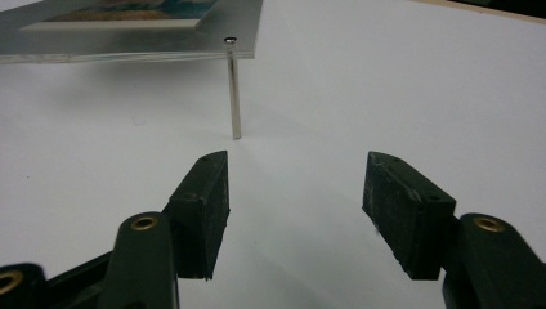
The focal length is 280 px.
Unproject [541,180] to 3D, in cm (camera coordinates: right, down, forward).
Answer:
(17.6, 1.7, 18.1)

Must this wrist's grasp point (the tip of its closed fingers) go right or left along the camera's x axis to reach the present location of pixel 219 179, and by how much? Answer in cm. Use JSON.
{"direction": "left", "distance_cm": 2.5}

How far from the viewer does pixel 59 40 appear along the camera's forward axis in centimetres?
17.5

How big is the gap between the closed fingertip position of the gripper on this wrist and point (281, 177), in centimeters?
7.4

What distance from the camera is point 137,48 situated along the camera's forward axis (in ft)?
0.540

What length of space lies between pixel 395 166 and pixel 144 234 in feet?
0.242

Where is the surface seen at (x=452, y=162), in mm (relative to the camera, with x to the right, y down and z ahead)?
(126, 5, 193)

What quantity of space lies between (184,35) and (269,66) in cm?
11.3

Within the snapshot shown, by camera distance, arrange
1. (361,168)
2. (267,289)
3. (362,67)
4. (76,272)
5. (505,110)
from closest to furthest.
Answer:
1. (76,272)
2. (267,289)
3. (361,168)
4. (505,110)
5. (362,67)

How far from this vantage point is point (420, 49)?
0.967 feet

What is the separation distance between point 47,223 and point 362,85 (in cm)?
25.6

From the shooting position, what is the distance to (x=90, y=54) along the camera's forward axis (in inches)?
6.25

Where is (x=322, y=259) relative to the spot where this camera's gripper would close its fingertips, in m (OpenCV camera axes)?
(0.018, 0.048, 0.038)

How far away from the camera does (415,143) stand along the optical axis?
205 mm

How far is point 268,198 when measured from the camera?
17.5cm

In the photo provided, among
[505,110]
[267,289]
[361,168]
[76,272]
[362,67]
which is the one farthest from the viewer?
[362,67]

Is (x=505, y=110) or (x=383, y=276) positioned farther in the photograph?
(x=505, y=110)

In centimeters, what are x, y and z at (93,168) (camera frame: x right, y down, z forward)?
(-12.3, 0.9, 19.2)

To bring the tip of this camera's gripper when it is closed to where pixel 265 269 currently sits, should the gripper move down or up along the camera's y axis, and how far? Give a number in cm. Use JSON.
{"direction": "down", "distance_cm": 5.2}

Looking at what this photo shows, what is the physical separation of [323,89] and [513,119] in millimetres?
151

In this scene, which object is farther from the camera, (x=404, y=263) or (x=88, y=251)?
(x=88, y=251)

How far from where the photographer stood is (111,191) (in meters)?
0.179

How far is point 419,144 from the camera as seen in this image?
0.205 metres

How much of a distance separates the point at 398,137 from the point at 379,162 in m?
0.134

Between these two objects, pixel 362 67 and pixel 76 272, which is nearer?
pixel 76 272

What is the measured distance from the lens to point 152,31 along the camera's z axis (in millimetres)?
186
